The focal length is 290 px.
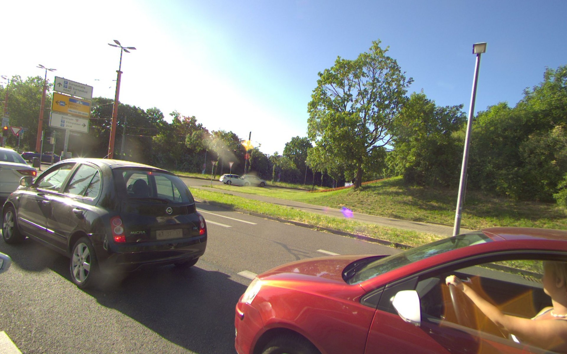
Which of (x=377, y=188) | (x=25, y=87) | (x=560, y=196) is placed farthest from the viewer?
(x=25, y=87)

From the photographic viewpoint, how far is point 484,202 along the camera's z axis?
55.6 ft

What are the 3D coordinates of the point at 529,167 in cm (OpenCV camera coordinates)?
(1428, -100, 1702)

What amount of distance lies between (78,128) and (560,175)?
30.2 m

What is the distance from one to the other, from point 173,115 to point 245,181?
42.7 meters

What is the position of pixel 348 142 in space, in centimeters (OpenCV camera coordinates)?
(457, -292, 2103)

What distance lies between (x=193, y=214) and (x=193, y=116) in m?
78.9

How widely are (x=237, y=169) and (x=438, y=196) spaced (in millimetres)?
65161

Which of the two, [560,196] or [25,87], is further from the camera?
[25,87]

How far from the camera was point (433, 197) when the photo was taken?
18943mm

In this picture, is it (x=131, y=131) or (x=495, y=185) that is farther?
(x=131, y=131)

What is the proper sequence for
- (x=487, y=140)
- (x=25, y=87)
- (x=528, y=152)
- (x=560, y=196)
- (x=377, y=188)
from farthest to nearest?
(x=25, y=87)
(x=377, y=188)
(x=487, y=140)
(x=528, y=152)
(x=560, y=196)

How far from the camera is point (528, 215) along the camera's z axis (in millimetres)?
15037

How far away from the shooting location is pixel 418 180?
2130 centimetres

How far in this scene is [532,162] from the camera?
1668cm

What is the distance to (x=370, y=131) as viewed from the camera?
66.2 feet

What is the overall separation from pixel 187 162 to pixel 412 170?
6247cm

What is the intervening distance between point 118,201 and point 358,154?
66.5ft

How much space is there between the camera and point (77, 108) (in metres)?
20.4

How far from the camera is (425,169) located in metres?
20.7

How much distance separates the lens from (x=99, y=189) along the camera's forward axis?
4.35 meters

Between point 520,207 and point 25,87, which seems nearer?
point 520,207

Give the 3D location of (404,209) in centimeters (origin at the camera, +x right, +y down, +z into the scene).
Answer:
(733, 146, 1783)
